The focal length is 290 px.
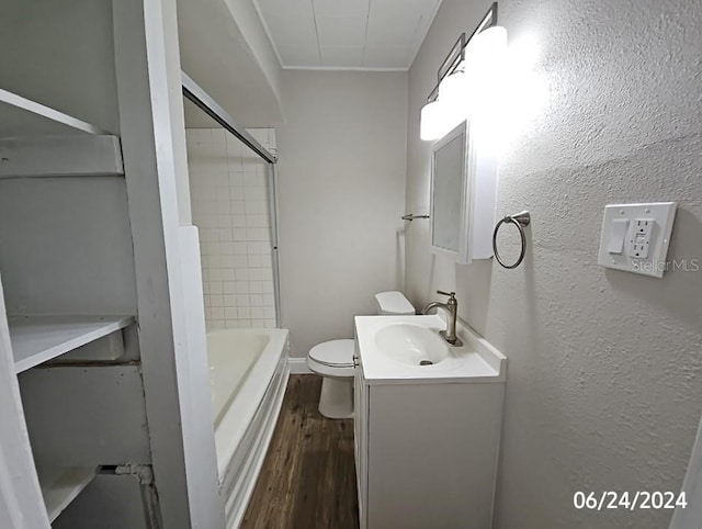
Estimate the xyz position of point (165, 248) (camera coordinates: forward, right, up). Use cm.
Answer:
(63, -41, 3)

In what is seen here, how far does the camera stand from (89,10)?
0.58 m

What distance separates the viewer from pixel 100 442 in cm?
69

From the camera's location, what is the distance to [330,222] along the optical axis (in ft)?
7.57

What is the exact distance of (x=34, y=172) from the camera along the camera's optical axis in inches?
22.9

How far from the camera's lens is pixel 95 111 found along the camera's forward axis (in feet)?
1.98

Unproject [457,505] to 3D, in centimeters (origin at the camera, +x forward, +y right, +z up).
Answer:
(102, 38, -86)

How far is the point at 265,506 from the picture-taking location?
1326 millimetres

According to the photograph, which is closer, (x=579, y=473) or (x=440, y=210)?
(x=579, y=473)

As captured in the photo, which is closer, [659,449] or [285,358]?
[659,449]

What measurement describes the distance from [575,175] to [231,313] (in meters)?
2.42

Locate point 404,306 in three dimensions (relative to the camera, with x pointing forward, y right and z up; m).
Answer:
(1.91, 0.35, -0.28)

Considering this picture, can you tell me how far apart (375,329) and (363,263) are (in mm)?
1037

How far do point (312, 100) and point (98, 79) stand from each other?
1.80 metres

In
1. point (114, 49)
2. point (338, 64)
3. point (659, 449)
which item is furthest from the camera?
point (338, 64)

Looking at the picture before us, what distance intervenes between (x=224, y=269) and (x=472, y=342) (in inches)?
78.0

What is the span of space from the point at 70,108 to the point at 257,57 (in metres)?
1.10

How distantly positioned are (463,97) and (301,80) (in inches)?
60.0

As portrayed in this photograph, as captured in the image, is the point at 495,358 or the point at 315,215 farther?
the point at 315,215

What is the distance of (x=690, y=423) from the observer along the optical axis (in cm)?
45

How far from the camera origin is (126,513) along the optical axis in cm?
73

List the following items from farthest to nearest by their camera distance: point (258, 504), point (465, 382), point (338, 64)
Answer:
point (338, 64) → point (258, 504) → point (465, 382)

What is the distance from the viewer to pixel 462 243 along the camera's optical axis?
1052mm
